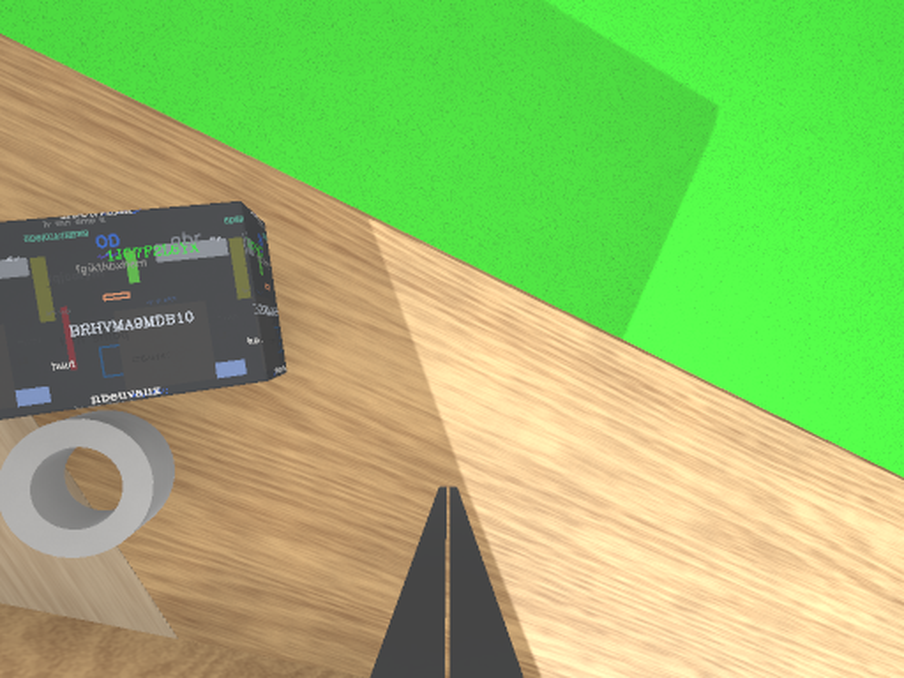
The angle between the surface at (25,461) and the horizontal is 0°.
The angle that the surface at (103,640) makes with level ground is 90°.
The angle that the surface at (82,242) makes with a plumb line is 90°.
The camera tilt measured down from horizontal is 81°.
